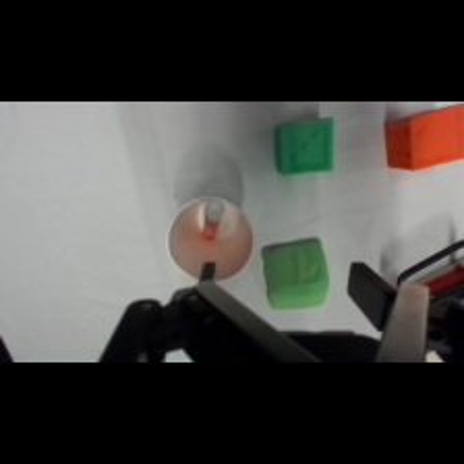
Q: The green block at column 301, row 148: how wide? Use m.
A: Approximately 0.059 m.
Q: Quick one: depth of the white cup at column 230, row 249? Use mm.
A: Approximately 307 mm.
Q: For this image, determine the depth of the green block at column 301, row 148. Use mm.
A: Approximately 273 mm.
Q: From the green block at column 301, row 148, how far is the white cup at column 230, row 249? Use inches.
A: Approximately 5.5 in.
